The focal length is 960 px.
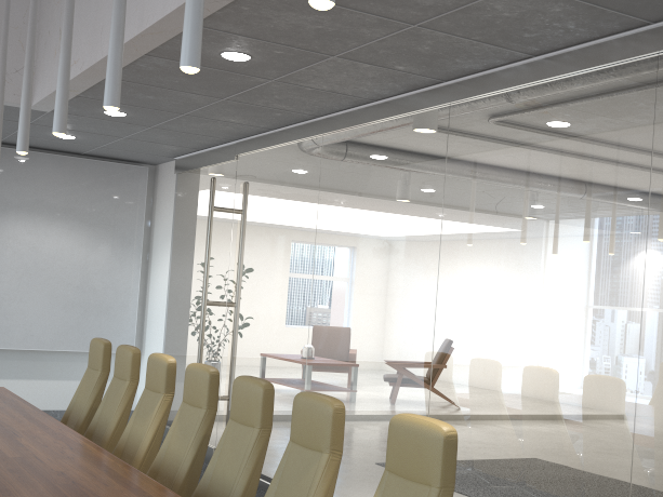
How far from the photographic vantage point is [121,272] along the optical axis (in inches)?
502

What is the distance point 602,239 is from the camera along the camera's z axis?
5.44m

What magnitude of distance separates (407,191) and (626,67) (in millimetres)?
2334

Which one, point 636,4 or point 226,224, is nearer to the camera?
point 636,4

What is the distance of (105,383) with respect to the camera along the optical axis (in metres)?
7.97

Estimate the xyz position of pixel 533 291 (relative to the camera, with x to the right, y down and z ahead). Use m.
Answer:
(1.27, 0.27, 5.94)

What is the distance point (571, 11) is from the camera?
5.12 m

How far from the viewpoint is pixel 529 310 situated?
5.96 m

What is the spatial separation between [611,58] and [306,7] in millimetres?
1773

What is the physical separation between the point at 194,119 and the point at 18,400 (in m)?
3.16

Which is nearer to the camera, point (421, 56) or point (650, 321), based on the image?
point (650, 321)

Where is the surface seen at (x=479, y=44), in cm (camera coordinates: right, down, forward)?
(92, -126, 592)

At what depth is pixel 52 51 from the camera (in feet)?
28.6

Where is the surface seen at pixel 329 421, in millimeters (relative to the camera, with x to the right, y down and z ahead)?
(-9, 810, 4462)

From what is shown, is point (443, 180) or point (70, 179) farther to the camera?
point (70, 179)

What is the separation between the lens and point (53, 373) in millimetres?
12517

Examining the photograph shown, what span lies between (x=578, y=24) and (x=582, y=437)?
7.71ft

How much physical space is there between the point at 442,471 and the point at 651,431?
69.0 inches

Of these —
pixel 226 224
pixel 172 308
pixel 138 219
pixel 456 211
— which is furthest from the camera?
pixel 138 219

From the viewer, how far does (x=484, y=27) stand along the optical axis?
5.56 metres

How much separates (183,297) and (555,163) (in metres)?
6.67

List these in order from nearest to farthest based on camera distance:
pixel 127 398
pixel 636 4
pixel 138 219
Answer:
1. pixel 636 4
2. pixel 127 398
3. pixel 138 219

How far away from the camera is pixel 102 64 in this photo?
732 centimetres
